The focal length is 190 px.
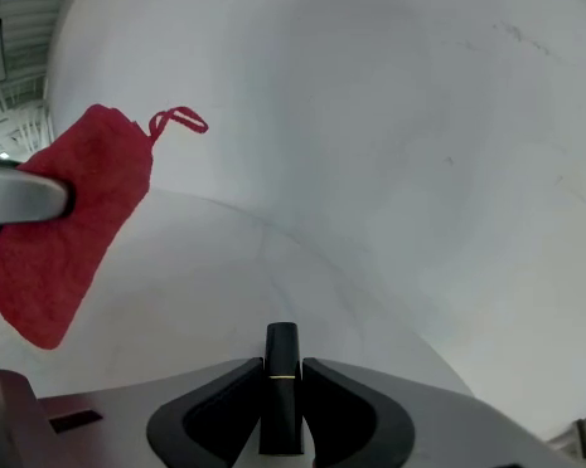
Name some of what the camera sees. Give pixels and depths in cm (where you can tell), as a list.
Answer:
- small black tube [280,380]: 8.7 cm
- tabletop [241,279]
- cloth [64,229]

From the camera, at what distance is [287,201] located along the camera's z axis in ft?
1.00

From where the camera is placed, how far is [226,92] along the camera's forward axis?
10.58 inches

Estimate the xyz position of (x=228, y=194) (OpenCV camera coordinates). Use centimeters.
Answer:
(-12.3, -7.8, 35.7)

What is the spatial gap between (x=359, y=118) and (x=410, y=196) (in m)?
0.11

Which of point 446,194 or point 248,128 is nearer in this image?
point 446,194

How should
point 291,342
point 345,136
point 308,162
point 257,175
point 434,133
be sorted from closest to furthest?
point 291,342 → point 434,133 → point 345,136 → point 308,162 → point 257,175

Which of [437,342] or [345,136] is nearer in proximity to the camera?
[345,136]

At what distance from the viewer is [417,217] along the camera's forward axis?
0.22m

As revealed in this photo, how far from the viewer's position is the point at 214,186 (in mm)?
367

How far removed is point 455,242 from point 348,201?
15.4cm

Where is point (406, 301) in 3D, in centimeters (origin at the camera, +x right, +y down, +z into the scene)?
(18.7, 10.6, 27.3)

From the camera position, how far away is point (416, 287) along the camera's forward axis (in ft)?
0.84

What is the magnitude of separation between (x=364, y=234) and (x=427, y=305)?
0.521 ft

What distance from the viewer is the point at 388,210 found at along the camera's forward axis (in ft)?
0.78

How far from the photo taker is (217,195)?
37.3 cm

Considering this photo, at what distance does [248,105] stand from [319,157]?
0.451 feet

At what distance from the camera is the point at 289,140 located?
0.858 feet
